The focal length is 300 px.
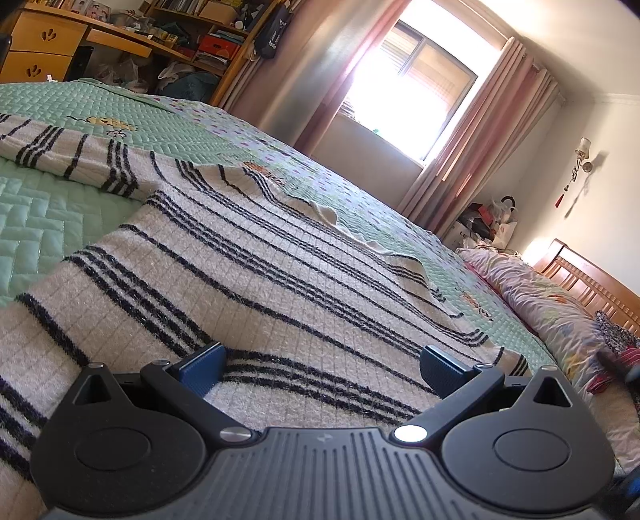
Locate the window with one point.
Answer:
(412, 92)

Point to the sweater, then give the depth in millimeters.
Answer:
[248,260], 209 millimeters

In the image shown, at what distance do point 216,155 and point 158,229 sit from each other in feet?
1.194

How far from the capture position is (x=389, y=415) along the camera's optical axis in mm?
149

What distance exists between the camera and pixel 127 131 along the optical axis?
1.092ft

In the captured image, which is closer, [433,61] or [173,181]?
[173,181]

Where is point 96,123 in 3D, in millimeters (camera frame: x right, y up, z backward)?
(-324, 219, -289)

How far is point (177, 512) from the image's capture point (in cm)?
3.5

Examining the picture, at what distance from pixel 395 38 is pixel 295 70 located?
1.401 metres

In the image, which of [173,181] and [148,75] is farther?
[148,75]

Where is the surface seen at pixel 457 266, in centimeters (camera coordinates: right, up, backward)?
(54.5, 4.3, -114.1)

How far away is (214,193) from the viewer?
279 millimetres

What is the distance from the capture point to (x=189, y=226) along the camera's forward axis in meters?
0.197

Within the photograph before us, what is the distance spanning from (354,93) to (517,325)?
7.242ft

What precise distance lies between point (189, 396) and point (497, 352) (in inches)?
16.69

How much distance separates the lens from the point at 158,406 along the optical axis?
0.075m

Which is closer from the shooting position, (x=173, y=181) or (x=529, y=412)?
(x=529, y=412)

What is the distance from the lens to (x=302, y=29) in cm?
157.7

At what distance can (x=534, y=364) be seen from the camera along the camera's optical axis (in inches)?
21.49
